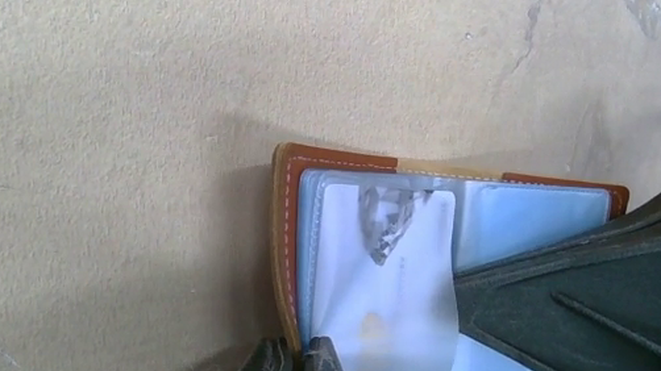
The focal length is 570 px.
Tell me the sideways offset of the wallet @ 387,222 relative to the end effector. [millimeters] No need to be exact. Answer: right 25 mm
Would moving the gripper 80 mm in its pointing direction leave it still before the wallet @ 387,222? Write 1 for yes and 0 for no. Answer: 0
